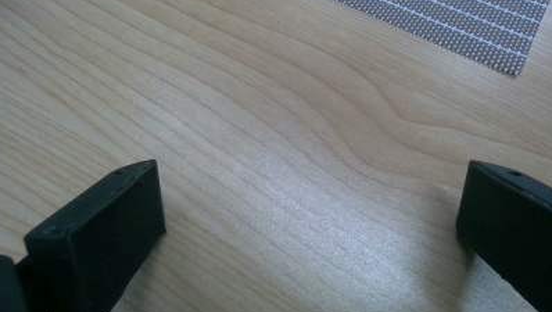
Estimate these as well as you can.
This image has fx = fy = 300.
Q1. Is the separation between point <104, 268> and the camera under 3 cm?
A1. nope

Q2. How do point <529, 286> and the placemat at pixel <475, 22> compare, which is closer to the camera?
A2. point <529, 286>

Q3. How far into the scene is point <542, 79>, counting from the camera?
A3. 12.0 cm

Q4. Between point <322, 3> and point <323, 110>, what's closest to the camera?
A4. point <323, 110>

